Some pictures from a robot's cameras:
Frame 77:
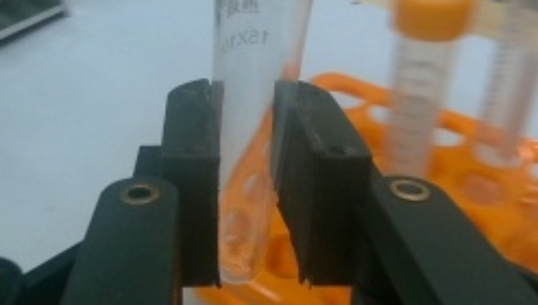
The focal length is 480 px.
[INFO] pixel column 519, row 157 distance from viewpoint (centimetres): 20.3
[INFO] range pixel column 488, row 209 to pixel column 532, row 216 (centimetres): 1.5
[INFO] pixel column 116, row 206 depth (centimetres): 6.7
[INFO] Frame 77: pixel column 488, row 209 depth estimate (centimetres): 18.5
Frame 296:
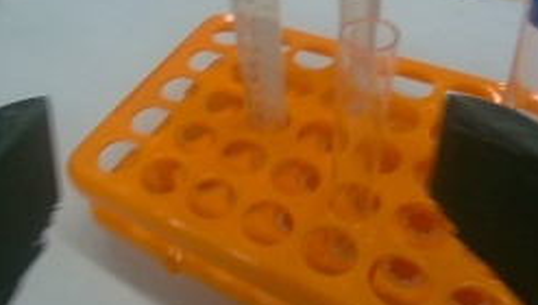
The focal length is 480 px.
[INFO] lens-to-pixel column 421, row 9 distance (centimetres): 33.0
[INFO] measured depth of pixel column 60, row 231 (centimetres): 21.8
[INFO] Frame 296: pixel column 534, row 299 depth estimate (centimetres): 8.0
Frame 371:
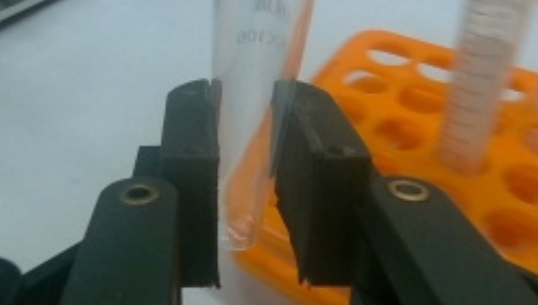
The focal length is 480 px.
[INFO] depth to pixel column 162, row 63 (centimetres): 29.3
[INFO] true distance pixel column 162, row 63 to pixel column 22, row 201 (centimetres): 12.1
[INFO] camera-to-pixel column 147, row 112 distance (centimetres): 26.3
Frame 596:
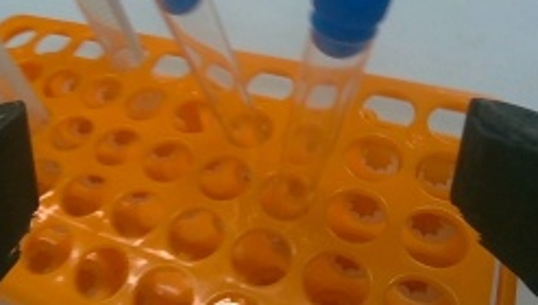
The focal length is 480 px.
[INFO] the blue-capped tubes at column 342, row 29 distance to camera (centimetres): 9.8
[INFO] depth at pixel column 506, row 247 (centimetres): 8.7
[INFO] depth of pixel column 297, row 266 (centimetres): 14.2
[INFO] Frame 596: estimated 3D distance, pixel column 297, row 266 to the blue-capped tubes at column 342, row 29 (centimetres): 7.3
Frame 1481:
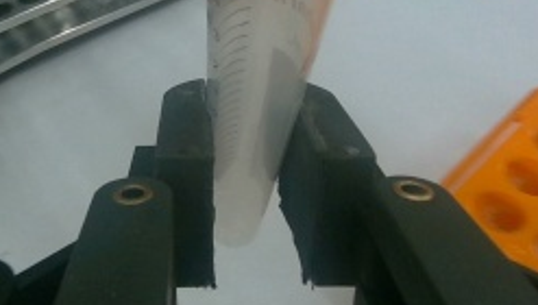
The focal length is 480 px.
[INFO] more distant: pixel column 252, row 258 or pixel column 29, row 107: pixel column 29, row 107
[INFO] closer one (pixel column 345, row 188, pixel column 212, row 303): pixel column 345, row 188
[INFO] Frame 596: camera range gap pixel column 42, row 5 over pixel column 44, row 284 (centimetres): 17.6
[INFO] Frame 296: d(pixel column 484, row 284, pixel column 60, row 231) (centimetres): 17.6
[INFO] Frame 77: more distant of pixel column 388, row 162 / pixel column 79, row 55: pixel column 79, row 55
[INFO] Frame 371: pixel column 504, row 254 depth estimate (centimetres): 15.0
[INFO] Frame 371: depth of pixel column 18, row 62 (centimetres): 29.6
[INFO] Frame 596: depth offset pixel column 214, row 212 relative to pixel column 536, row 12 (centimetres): -11.5
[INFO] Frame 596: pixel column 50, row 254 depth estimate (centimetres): 15.2
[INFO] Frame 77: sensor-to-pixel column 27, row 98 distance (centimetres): 29.9
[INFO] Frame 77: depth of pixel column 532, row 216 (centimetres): 18.5
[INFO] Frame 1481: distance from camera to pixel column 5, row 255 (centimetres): 21.9
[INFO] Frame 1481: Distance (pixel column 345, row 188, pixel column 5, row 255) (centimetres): 20.3
